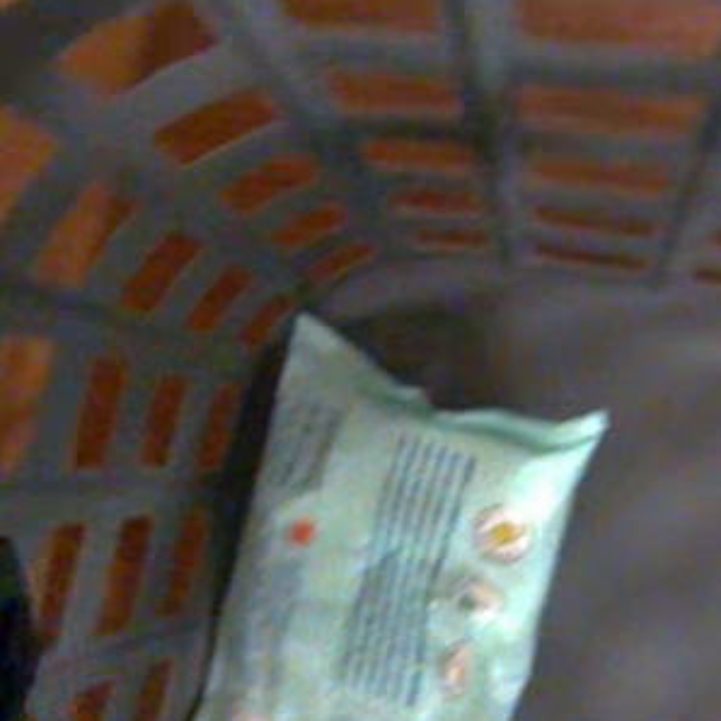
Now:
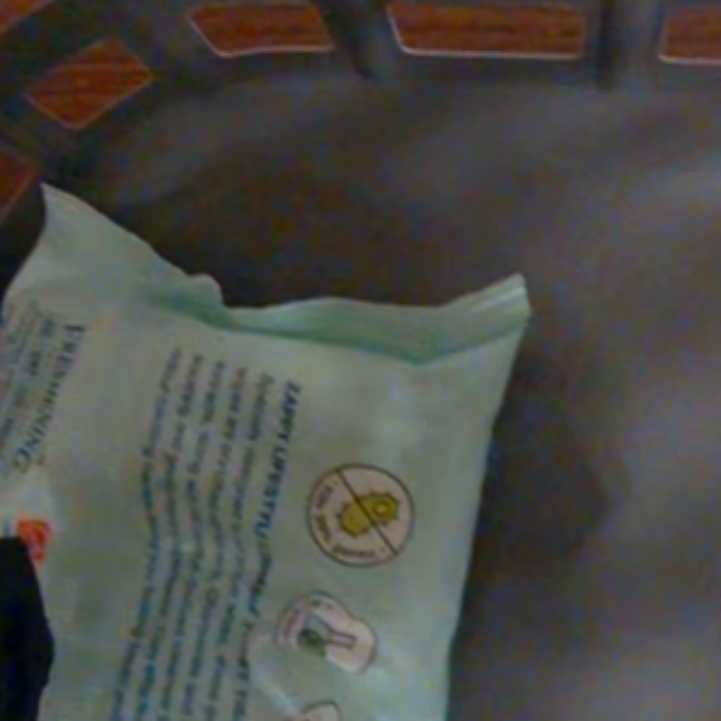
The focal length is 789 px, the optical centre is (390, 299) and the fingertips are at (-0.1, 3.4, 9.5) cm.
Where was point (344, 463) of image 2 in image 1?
[496, 504]
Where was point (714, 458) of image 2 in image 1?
[704, 520]
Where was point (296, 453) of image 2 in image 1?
[470, 496]
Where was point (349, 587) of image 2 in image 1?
[490, 575]
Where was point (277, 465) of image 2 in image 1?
[458, 502]
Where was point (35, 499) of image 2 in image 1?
[307, 509]
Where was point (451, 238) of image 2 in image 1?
[550, 372]
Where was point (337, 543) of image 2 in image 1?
[486, 549]
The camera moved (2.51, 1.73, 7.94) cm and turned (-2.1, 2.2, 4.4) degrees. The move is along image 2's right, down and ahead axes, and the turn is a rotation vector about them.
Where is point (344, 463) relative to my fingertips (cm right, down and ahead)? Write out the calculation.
Match in image 1: (496, 504)
Lens distortion: small
With the camera's turn undone = (496, 504) rotated by (2.1, -2.2, -4.4) degrees = (479, 465)
Shift in x = 479 - 344 = 135 px
Pixels from centre = 479 - 390 = 89 px
Depth = (focal length * move right - pixels from centre * move ahead) / shift = (789 * 2.51 - 89 * 7.94) / 135 = (1980.39 - 706.66) / 135 = 1273.73 / 135 = 9.4 cm
Right of the camera = (x - centre x) * depth / focal length = (344 - 390) * 9.4 / 789 = -0.5 cm
Down from the camera = (y - centre y) * depth / focal length = (463 - 299) * 9.4 / 789 = 2.0 cm
From the fingertips = (right, down, depth) - fingertips = (-0.5, 2.0, 9.4) - (-0.1, 3.4, 9.5) = (-0.4, -1.4, -0.1) cm
Between the fingers? maybe
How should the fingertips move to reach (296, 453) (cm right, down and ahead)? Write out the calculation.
Match in image 1: (470, 496)
Lens distortion: small
With the camera's turn undone = (470, 496) rotated by (2.1, -2.2, -4.4) degrees = (453, 459)
Shift in x = 453 - 296 = 157 px
Pixels from centre = 453 - 390 = 63 px
Depth = (focal length * move right - pixels from centre * move ahead) / shift = (789 * 2.51 - 63 * 7.94) / 157 = (1980.39 - 500.22) / 157 = 1480.17 / 157 = 9.4 cm
Right of the camera = (x - centre x) * depth / focal length = (296 - 390) * 9.4 / 789 = -1.1 cm
Down from the camera = (y - centre y) * depth / focal length = (453 - 299) * 9.4 / 789 = 1.8 cm
From the fingertips = (right, down, depth) - fingertips = (-1.1, 1.8, 9.4) - (-0.1, 3.4, 9.5) = (-1.0, -1.6, -0.1) cm
Between the fingers? maybe
